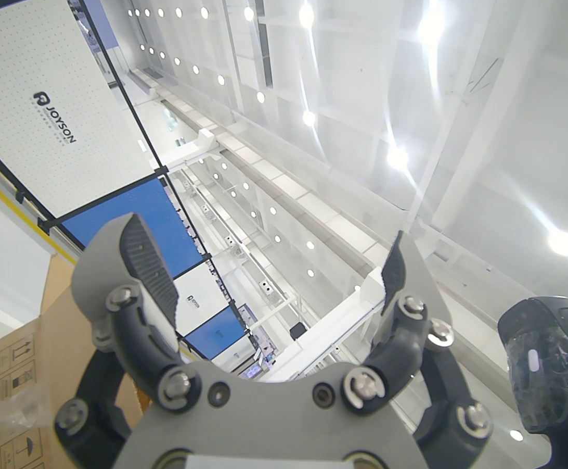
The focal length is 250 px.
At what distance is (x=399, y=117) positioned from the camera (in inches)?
176.51

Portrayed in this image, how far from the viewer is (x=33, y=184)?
5.993ft

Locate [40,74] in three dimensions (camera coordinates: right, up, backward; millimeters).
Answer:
(-1678, 1098, -1463)

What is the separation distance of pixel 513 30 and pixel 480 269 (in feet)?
12.94

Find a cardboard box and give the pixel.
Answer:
[0,357]

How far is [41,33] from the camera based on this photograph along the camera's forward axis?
4.391 feet

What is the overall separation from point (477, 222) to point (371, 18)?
3.90 meters

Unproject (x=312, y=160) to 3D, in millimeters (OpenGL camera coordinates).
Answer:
(793, 2015, -6715)

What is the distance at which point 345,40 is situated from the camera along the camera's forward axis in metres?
4.32

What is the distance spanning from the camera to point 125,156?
2.11 m

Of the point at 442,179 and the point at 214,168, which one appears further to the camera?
the point at 214,168

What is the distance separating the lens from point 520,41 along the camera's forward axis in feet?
8.42

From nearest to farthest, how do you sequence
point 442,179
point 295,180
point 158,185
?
1. point 158,185
2. point 442,179
3. point 295,180

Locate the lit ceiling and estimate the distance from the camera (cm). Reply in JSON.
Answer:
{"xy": [348, 76], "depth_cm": 471.0}

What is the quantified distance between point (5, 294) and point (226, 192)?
8.80 m

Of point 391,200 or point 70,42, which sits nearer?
point 70,42

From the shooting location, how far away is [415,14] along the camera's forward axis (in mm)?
3349

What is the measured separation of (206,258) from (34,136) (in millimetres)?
2281

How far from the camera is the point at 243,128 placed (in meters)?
8.22
